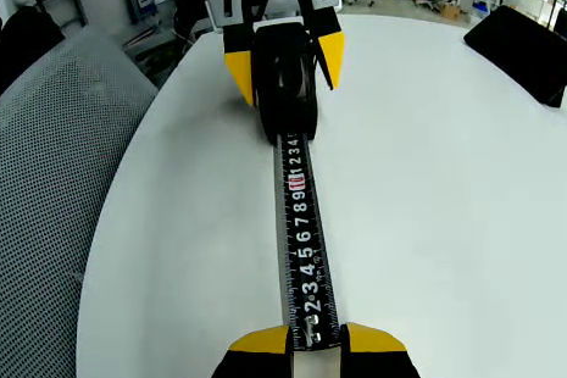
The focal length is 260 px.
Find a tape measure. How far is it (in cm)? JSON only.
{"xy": [312, 321], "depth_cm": 11.5}
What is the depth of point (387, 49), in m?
0.333
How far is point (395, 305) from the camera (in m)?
0.132
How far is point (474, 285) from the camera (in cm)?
13.3
